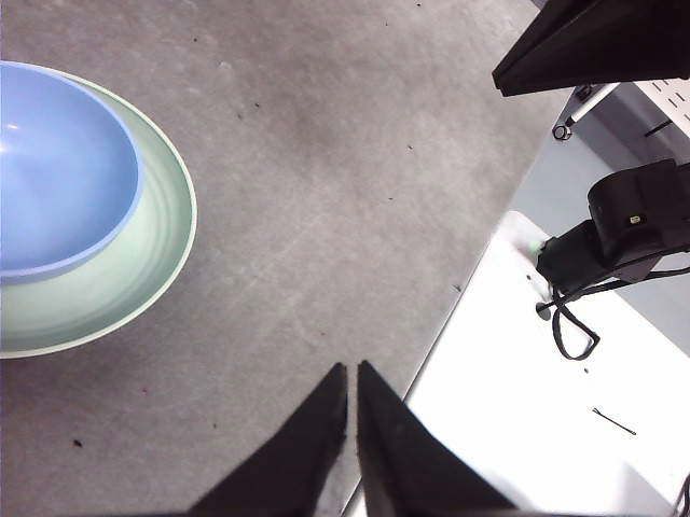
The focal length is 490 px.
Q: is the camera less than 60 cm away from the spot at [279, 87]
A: yep
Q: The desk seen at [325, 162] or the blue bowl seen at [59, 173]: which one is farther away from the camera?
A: the desk
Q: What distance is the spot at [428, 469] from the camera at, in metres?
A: around 0.076 m
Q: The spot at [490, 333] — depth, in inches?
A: around 17.5 in
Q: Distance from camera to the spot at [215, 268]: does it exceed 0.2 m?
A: yep
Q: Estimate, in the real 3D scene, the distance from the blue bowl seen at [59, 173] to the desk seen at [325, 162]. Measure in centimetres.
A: around 21.3 cm
